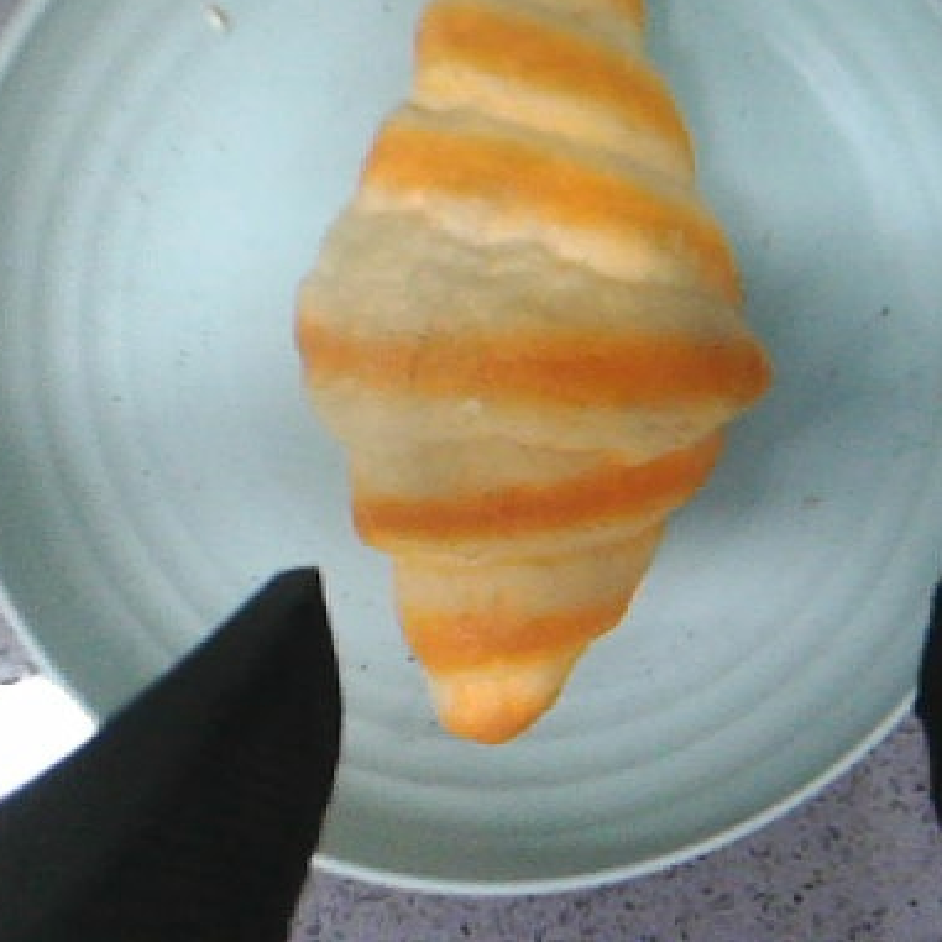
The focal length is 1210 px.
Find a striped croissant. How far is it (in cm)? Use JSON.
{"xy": [527, 347], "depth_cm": 19.8}
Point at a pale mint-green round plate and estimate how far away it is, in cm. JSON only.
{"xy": [181, 100], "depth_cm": 23.1}
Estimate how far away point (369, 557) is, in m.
0.23
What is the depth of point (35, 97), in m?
0.21
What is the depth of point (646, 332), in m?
0.20
